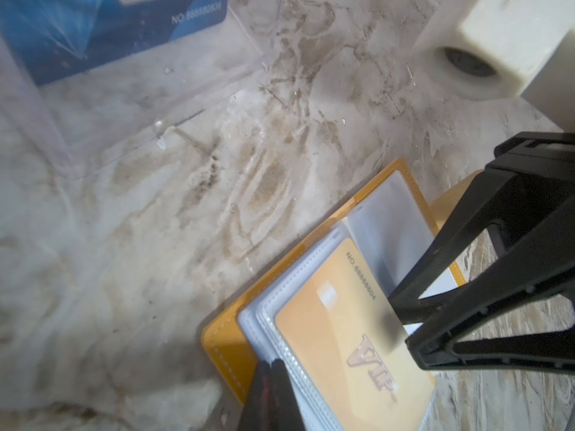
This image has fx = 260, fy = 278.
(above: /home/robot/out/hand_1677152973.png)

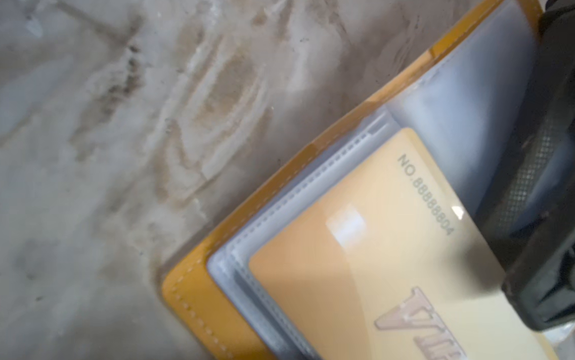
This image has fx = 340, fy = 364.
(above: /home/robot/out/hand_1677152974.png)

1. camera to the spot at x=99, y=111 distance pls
about 9.1 centimeters
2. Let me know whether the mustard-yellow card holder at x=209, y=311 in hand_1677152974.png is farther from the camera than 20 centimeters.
no
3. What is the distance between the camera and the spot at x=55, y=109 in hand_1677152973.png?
about 8.1 centimeters
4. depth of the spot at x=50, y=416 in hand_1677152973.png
about 6.4 centimeters
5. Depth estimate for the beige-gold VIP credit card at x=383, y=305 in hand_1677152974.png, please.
about 8.8 centimeters
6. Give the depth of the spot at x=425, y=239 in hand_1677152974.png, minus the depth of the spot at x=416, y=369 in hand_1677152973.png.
-4.6 centimeters
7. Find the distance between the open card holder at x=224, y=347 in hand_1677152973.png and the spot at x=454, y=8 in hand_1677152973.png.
about 12.7 centimeters
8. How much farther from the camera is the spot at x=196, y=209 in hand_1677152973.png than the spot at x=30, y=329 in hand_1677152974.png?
2.5 centimeters
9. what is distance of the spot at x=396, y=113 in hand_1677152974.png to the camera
about 9.3 centimeters
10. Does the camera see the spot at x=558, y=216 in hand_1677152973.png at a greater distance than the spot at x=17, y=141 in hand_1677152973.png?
yes
